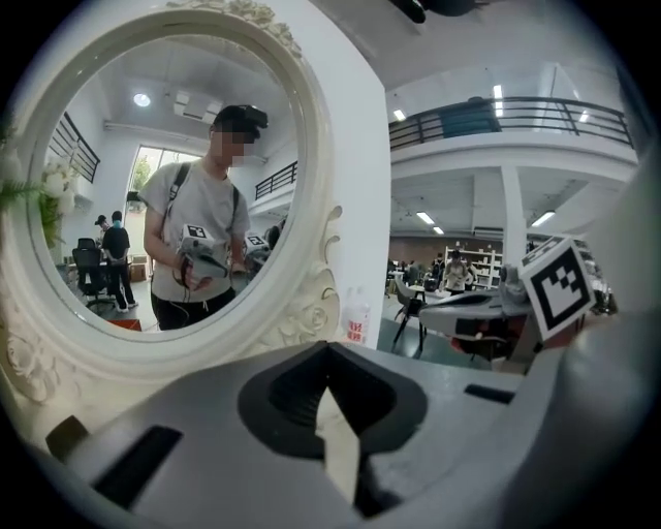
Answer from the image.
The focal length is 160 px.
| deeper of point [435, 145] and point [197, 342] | point [435, 145] |
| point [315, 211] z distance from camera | 26.6 centimeters |
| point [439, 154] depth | 177.2 centimeters |
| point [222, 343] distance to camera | 17.2 centimeters |
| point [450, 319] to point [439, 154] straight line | 284.8 centimeters |
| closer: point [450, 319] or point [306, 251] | point [450, 319] |
